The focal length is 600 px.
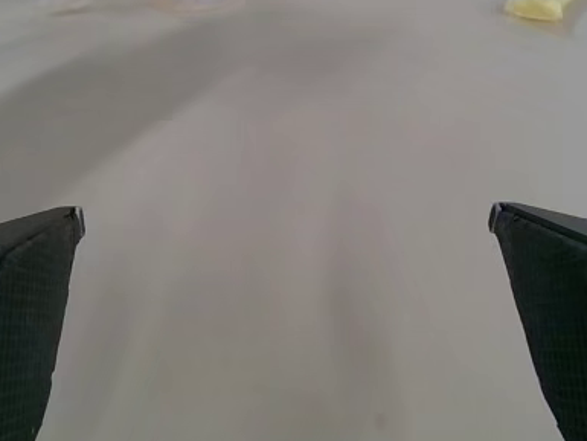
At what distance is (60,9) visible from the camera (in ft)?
1.607

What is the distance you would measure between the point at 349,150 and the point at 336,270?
0.319 ft

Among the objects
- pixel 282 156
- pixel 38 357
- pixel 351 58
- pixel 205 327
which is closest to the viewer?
pixel 38 357

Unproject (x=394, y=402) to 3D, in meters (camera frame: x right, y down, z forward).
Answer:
(0.030, 0.054, 0.185)

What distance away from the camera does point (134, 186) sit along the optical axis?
279 millimetres

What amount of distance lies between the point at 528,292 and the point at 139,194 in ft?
0.692

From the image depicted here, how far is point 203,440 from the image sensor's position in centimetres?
17.2

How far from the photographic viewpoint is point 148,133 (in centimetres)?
32.3

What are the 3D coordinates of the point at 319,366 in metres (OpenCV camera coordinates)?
(0.008, 0.047, 0.196)

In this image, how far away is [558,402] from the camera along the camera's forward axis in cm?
8.5

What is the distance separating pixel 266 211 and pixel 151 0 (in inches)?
13.08

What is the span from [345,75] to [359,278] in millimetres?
204

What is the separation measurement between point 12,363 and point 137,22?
17.60 inches

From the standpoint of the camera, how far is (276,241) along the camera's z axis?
24.9 cm

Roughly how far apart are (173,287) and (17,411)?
0.496ft

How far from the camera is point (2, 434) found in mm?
69

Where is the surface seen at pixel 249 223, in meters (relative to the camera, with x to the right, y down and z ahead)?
(-0.019, 0.001, 0.258)

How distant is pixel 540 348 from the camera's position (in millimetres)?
90

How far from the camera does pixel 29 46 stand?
425 mm

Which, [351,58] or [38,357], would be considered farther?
[351,58]

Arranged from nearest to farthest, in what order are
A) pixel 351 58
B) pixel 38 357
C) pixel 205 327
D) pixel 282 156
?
pixel 38 357 → pixel 205 327 → pixel 282 156 → pixel 351 58

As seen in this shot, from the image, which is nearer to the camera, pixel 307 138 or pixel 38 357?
pixel 38 357

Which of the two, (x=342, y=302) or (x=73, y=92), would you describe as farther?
(x=73, y=92)
